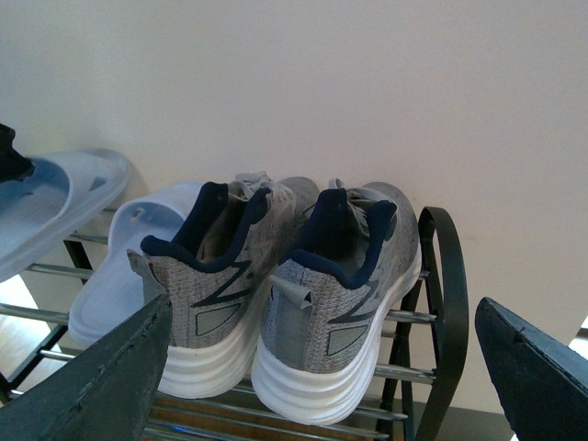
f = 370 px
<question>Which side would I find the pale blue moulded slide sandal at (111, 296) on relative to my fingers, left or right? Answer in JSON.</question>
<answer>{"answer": "left"}</answer>
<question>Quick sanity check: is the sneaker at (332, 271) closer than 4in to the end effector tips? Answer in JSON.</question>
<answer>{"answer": true}</answer>
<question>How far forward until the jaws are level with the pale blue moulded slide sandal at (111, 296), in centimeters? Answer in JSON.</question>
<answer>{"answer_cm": 15.3}</answer>
